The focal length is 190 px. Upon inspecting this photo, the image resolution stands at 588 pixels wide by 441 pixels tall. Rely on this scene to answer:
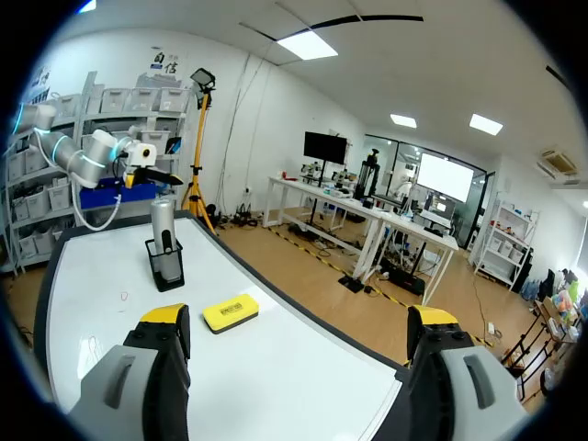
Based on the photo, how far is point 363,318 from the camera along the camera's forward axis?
1.41 metres

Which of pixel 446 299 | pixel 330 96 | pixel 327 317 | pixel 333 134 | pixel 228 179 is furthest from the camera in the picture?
pixel 333 134

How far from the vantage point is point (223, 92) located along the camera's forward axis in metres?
2.02

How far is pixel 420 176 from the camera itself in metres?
1.72

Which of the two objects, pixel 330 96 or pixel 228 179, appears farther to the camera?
pixel 330 96

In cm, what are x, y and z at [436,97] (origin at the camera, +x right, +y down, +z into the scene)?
(220.6, -202.5, 199.0)

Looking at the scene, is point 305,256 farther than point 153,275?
Yes

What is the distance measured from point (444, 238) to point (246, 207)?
2.80 meters

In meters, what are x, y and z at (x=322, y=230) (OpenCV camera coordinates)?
(0.375, 0.087, 3.098)

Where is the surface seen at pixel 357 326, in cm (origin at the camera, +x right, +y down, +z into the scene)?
(46.3, 79.7, 131.8)

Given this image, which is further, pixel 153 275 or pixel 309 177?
pixel 309 177

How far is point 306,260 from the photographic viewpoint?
7.125 feet

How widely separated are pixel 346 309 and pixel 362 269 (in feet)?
1.86

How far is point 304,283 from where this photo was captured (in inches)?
69.37

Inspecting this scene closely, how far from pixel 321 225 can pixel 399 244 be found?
135.3 cm

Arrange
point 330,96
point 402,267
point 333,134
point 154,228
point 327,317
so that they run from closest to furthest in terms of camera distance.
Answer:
point 154,228
point 327,317
point 402,267
point 330,96
point 333,134

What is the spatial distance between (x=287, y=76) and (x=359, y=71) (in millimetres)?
1242

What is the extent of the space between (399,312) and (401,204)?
5.671ft

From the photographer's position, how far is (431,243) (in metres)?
1.35

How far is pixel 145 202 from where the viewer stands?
5.458 ft

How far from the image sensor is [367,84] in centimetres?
254.0

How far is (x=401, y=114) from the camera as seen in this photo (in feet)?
11.07

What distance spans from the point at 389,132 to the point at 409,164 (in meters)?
1.15
